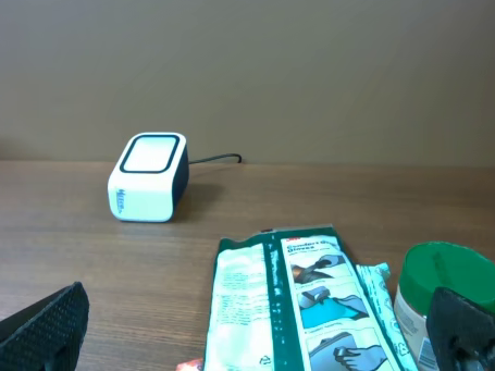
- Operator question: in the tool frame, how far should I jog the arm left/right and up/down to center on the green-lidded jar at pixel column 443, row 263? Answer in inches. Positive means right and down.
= (5.3, 3.8)
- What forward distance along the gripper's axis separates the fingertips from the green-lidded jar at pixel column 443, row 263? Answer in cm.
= 13.6
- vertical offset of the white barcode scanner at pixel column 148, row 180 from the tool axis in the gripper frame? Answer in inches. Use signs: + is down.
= 5.0
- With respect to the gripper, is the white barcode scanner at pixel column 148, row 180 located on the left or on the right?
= left
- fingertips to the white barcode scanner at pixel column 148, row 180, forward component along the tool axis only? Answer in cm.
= 34.1
